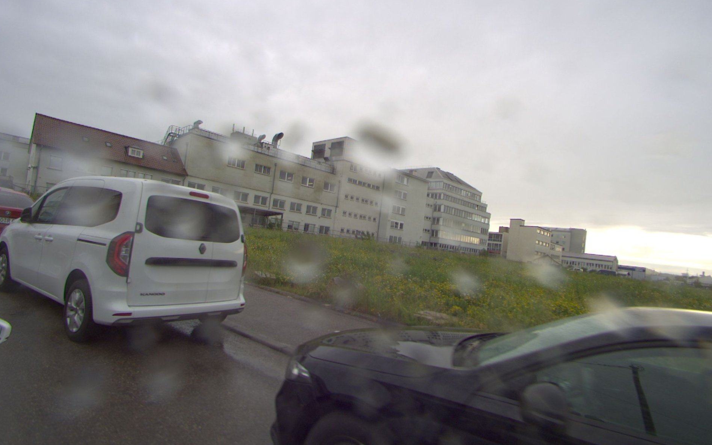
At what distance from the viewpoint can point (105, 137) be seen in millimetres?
49812

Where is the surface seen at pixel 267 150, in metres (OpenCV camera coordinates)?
(-15.32, -12.02, 64.60)

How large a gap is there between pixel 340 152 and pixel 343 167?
10.4 feet

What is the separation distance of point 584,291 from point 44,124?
57746mm

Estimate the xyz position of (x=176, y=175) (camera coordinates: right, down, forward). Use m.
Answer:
(-25.01, -6.23, 52.12)

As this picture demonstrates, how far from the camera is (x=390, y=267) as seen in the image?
44.5 ft

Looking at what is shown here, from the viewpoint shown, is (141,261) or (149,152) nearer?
(141,261)

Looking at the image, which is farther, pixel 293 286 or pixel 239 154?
pixel 239 154

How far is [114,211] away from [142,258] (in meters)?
0.56

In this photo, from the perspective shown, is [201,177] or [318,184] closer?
[201,177]

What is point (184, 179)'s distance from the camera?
173 ft

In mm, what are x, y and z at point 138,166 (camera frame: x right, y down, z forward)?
(-28456, -7006, 48925)

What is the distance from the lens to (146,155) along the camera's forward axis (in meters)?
51.3

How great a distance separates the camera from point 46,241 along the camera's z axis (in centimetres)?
460

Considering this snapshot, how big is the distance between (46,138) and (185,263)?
52505 millimetres

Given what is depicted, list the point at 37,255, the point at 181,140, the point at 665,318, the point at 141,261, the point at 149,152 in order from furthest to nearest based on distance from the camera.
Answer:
the point at 181,140 → the point at 149,152 → the point at 665,318 → the point at 37,255 → the point at 141,261

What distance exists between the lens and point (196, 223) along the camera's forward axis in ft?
14.0

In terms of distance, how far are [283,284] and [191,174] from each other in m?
50.2

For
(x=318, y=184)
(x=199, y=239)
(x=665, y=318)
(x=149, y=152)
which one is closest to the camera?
(x=199, y=239)

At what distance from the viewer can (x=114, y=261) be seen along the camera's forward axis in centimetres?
377

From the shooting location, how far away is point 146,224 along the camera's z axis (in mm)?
3950

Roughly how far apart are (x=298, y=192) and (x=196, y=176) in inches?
700

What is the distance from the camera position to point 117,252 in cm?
378
